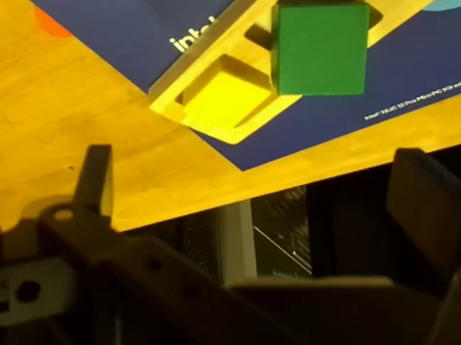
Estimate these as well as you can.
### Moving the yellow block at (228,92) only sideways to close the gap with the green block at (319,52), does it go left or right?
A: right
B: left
A: right

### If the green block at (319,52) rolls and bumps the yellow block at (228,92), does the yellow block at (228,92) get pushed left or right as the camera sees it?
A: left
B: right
A: left

